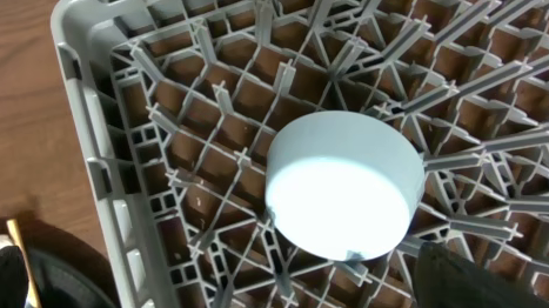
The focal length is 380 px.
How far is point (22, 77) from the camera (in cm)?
40.3
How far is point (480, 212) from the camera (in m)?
0.337
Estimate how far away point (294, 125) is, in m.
0.284
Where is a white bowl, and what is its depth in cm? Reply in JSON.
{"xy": [345, 181], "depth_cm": 24.8}
